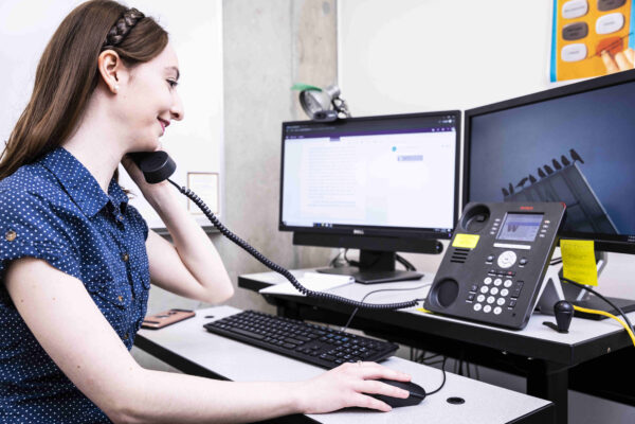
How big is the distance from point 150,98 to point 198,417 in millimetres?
552

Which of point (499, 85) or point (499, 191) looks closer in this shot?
point (499, 191)

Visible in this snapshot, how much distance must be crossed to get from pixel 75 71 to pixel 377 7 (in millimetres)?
1498

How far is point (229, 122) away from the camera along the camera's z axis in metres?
1.78

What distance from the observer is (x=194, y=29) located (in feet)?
5.40

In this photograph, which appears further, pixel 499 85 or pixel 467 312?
pixel 499 85

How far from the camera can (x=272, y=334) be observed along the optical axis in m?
1.08

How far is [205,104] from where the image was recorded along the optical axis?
5.55 feet

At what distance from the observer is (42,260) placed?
2.17 feet

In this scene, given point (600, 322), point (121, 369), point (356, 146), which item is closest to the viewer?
point (121, 369)

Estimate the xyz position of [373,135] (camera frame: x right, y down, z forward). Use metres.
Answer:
(0.18, -0.24, 1.53)

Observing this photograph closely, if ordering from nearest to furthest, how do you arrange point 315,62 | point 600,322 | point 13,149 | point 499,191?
point 13,149 < point 600,322 < point 499,191 < point 315,62

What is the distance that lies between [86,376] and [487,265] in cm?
75

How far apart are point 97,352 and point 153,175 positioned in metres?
0.54

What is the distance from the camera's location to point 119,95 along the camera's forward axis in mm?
840

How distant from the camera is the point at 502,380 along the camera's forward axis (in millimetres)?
1649

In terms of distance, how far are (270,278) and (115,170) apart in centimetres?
71

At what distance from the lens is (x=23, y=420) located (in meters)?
0.71

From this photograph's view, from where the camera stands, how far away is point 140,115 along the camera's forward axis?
0.87 m

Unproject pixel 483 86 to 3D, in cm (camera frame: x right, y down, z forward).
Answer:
(57, -43, 166)

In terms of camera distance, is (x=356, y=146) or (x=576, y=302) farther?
(x=356, y=146)

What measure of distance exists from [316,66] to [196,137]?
69 centimetres

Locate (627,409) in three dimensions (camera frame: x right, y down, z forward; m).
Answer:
(0.89, 0.57, 1.38)
